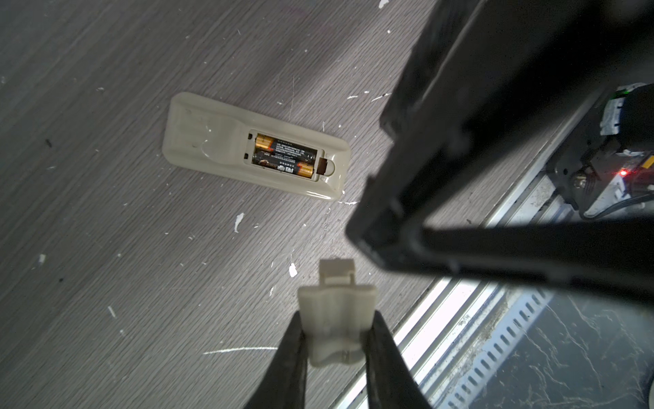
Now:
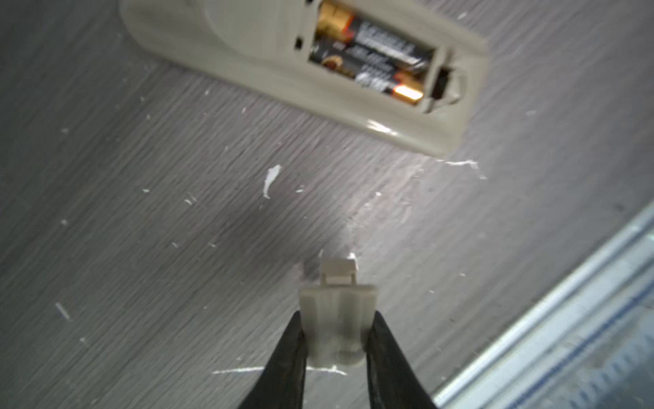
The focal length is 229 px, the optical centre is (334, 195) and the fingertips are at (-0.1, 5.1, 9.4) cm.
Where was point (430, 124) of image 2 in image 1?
[320, 185]
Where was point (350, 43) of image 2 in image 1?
[272, 152]
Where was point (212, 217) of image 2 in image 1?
[204, 246]
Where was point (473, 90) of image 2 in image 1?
[340, 168]
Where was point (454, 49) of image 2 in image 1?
[326, 150]
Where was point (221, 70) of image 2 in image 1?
[208, 170]
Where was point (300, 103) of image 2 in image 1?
[250, 181]
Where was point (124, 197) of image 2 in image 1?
[154, 238]
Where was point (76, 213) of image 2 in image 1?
[126, 249]
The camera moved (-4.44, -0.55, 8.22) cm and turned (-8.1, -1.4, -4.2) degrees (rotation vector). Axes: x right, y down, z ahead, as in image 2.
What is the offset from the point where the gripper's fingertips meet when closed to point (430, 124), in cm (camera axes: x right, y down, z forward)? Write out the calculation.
Match in image 1: (320, 185)
Lens distortion: small
Without the rotation = (320, 185) rotated by (8.1, 1.4, 4.2) degrees = (327, 151)
Shift in x = 327 - 430 = -103 px
Pixels from centre = 327 - 334 = -7 px
Depth = (focal length × move right - pixels from centre × move ahead) / shift = (229 × (-4.44) - (-7) × 8.22) / (-103) = (-1016.76 - (-57.54)) / (-103) = -959.22 / (-103) = 9.3 cm
Right of the camera ≈ 3.9 cm
Down from the camera ≈ -2.7 cm
Offset = (right, down, depth) - fingertips = (3.9, -2.7, 9.3) - (-0.1, 5.1, 9.4) = (4.0, -7.8, -0.1) cm
Between the fingers? no
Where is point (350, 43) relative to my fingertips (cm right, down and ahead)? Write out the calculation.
Match in image 1: (272, 152)
Lens distortion: small
Without the rotation = (272, 152) rotated by (8.1, 1.4, 4.2) degrees = (280, 113)
Shift in x = 280 - 350 = -70 px
Pixels from centre = 280 - 334 = -54 px
Depth = (focal length × move right - pixels from centre × move ahead) / shift = (229 × (-4.44) - (-54) × 8.22) / (-70) = (-1016.76 - (-443.88)) / (-70) = -572.88 / (-70) = 8.2 cm
Right of the camera ≈ 0.5 cm
Down from the camera ≈ -5.1 cm
Offset = (right, down, depth) - fingertips = (0.5, -5.1, 8.2) - (-0.1, 5.1, 9.4) = (0.6, -10.2, -1.2) cm
Between the fingers? no
